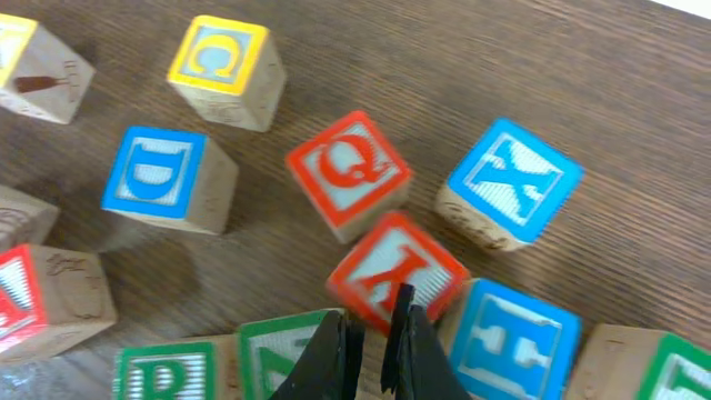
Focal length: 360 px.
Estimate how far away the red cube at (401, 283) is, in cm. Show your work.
Real size ≈ 3.1 cm
Opposite edges: (356, 244), (440, 316)
Size in the image = √((440 − 356)² + (316 − 244)²) = 111 px
Distance = focal length × real size ÷ size in the image = 360 × 3.1 ÷ 111 = 10.1 cm
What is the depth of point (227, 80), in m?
0.13
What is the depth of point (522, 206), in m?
0.11
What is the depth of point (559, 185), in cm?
10.7
